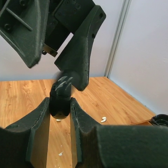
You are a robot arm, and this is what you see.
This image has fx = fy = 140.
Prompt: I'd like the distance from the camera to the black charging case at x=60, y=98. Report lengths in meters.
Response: Along the camera's viewing axis, the black charging case at x=60, y=98 is 0.124 meters out.

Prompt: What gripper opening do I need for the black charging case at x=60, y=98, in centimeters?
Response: The black charging case at x=60, y=98 is roughly 2.0 centimeters across.

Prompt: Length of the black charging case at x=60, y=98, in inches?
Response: The estimate for the length of the black charging case at x=60, y=98 is 1.8 inches.

